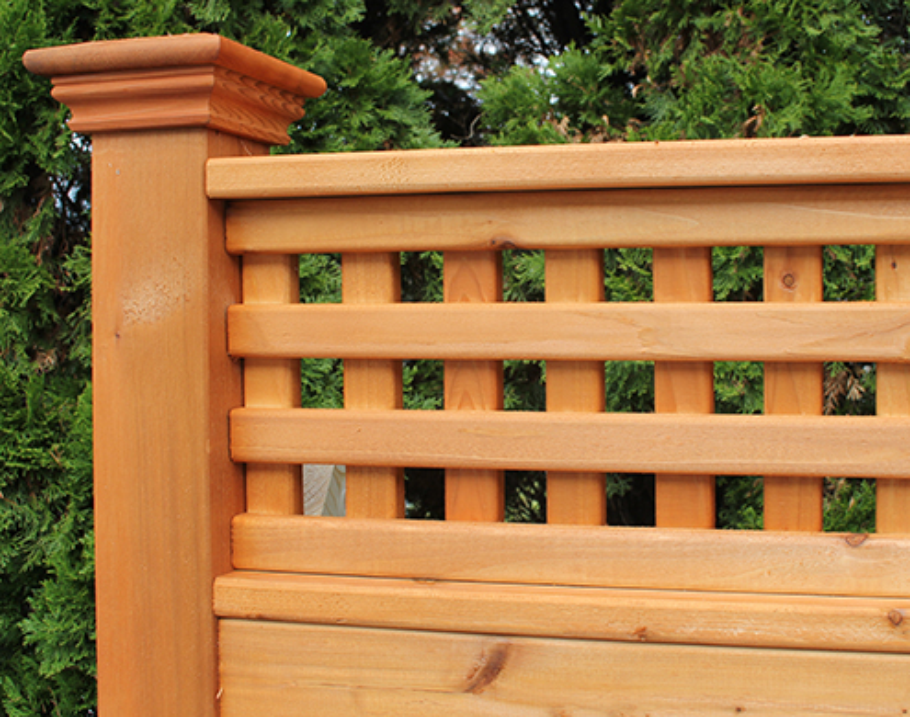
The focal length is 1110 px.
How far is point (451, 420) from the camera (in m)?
0.801
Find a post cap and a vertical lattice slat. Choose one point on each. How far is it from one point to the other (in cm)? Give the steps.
Post cap: at (177, 87), depth ≈ 80.3 cm
Vertical lattice slat: at (795, 386), depth ≈ 78.1 cm
Difference in the image plane ≈ 49.1 cm
Depth difference = 80.3 - 78.1 = 2.2 cm
Straight-line distance = √(difference in the image plane² + depth difference²) = √(49.1² + 2.2²) = 49.1 cm
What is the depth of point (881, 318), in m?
0.758
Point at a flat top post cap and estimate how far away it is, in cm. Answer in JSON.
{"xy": [173, 59], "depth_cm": 79.5}
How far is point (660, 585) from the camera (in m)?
0.786
